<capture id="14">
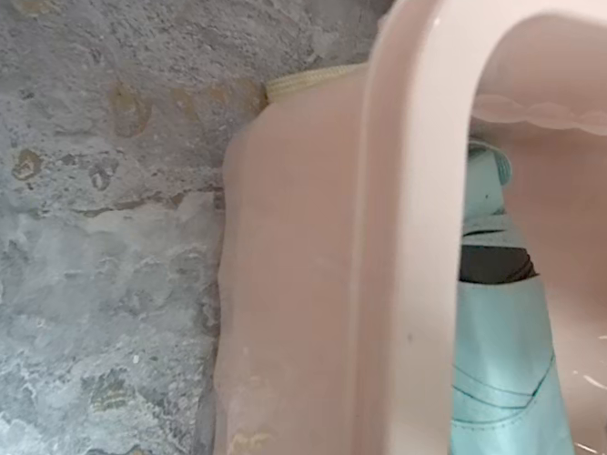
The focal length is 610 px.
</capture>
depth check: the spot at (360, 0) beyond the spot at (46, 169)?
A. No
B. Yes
B
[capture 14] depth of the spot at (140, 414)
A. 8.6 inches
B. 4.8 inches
A
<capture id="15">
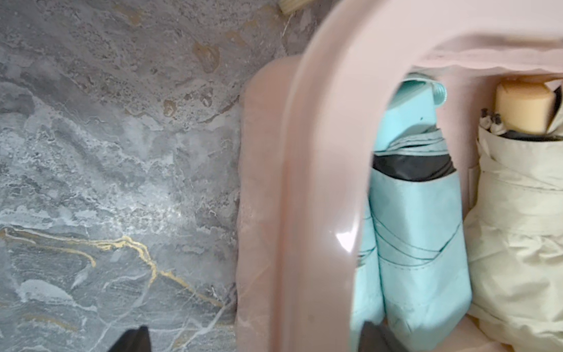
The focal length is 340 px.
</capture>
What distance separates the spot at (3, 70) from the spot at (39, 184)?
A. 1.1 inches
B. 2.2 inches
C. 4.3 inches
B
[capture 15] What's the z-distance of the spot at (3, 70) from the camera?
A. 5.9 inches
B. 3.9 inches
A
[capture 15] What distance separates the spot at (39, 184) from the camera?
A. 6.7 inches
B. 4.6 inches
A
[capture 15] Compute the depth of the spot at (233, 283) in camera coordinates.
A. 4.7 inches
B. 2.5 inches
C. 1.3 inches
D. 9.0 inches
D
